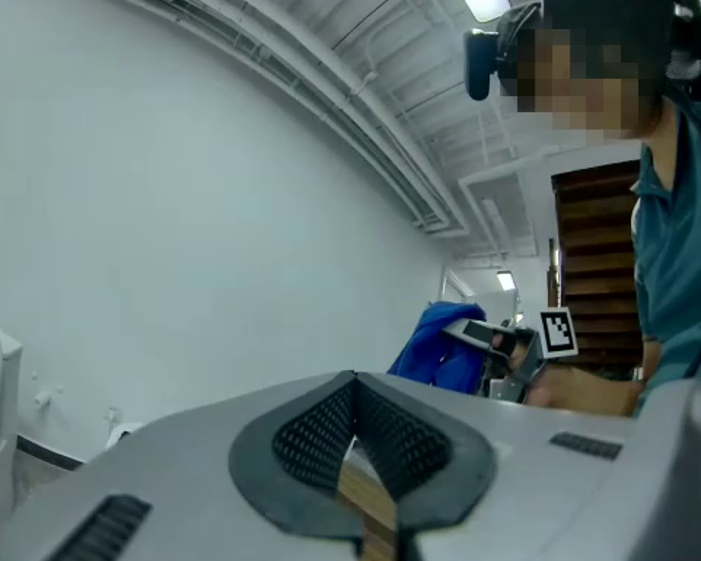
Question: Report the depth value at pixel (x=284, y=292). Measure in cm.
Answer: About 133.2 centimeters.

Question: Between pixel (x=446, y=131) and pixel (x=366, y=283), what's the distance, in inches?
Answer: About 59.2 inches.

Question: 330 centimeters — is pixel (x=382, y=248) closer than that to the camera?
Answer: Yes.

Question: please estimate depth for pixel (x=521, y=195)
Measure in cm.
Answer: About 190.5 centimeters.

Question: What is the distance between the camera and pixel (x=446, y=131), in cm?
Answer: About 156.8 centimeters.

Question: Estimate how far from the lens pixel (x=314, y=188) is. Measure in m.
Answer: About 1.496 meters.

